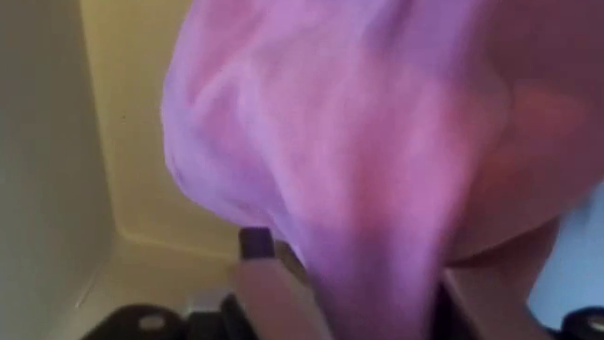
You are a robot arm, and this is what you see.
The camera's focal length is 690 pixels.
Operator: From the camera, how far is point x=93, y=101?
A) 0.640 m B) 0.916 m C) 0.447 m D) 1.312 m
Robot: C) 0.447 m
Operator: Could you work out the distance between point x=93, y=101 and the pink cloth at pixel x=398, y=73?
A) 0.198 m B) 0.064 m C) 0.112 m D) 0.349 m
Robot: D) 0.349 m
Operator: Tell me how far it is between point x=449, y=152 and point x=249, y=240.
A) 0.050 m B) 0.105 m
Robot: A) 0.050 m
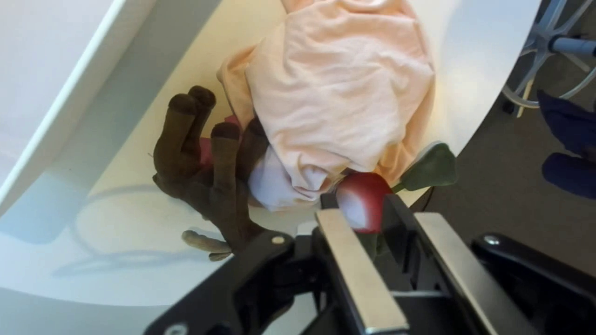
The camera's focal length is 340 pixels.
Operator: From the camera, how far is the bin at pixel x=65, y=100?
A) 0.107 m B) 0.234 m C) 0.512 m D) 0.049 m
Robot: B) 0.234 m
Operator: Could you work out the distance between the cloth at pixel x=340, y=88 and the toy at pixel x=221, y=172?
A) 0.415 m B) 0.139 m C) 0.716 m D) 0.241 m
Robot: B) 0.139 m
Operator: Tell me how far it is between the bin at pixel x=65, y=100 and the red ball at pixel x=365, y=200.
A) 0.481 m B) 0.332 m C) 0.229 m D) 0.697 m
Robot: B) 0.332 m
